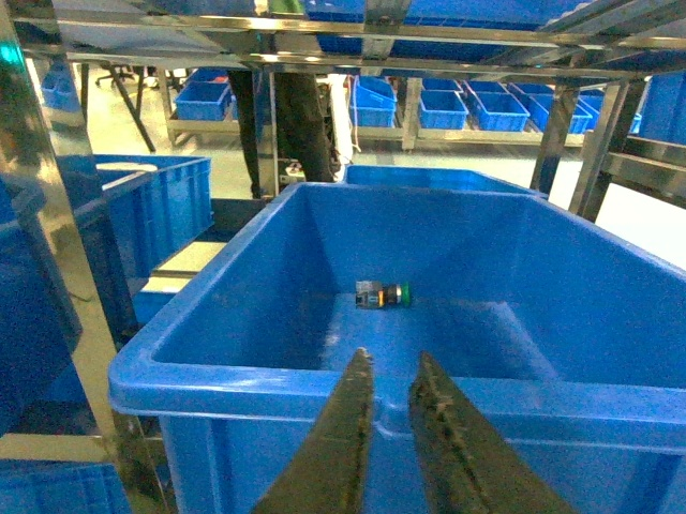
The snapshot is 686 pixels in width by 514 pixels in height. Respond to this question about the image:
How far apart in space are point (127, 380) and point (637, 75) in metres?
0.888

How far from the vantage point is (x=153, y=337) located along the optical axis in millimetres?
205

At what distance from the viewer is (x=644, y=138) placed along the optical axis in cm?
91.9

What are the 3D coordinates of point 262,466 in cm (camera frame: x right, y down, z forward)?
(-4.2, 9.6, 20.4)

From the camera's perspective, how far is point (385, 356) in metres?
0.516

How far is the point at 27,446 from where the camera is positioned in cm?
37.6

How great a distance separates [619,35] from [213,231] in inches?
35.20

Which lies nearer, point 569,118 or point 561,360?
point 561,360

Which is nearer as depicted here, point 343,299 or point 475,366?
point 475,366

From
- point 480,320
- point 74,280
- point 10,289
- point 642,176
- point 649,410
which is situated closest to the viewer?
point 649,410

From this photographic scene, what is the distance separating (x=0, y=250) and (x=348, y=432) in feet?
1.347

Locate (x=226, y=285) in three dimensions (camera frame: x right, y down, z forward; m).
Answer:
(-0.085, 0.013, 0.295)

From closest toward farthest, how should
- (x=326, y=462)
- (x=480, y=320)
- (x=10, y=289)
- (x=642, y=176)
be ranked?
(x=326, y=462) < (x=10, y=289) < (x=480, y=320) < (x=642, y=176)

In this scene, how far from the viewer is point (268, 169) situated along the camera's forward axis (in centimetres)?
101.2

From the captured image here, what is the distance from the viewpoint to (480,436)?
0.237 feet

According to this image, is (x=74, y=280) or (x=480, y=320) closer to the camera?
(x=74, y=280)

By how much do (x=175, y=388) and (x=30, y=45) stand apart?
216 mm

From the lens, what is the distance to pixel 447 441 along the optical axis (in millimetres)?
71

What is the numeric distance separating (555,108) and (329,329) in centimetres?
75.3

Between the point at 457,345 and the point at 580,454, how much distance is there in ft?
1.184

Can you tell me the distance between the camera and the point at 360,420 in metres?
0.073

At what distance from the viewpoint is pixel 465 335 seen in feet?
1.854

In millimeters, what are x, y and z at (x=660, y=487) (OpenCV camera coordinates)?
(132, 94, 182)
